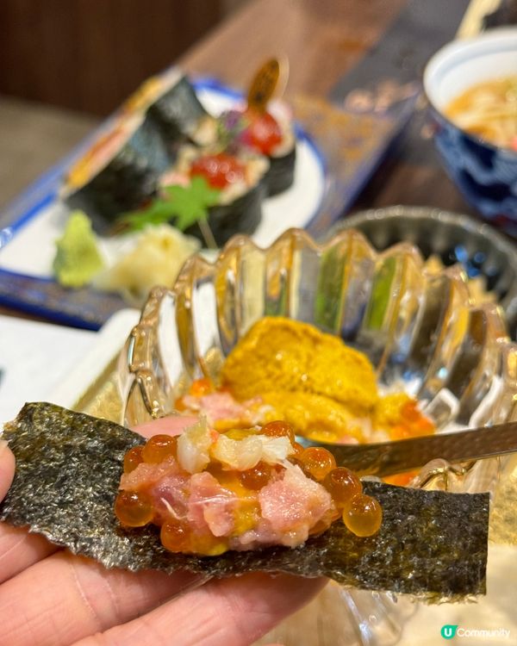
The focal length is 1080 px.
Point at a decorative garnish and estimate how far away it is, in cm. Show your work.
Position in the image: (177, 208)
Edges: (118, 220), (218, 200)
Size in pixels = sqrt((218 - 118)^2 + (220 - 200)^2) = 102 px
Physical size: about 4.8 cm
Distance from the camera = focal length * physical size / size in pixels = 1080 * 4.8 / 102 = 50.8 cm
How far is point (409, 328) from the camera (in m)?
0.37
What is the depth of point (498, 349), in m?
0.34
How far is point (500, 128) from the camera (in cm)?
47.6
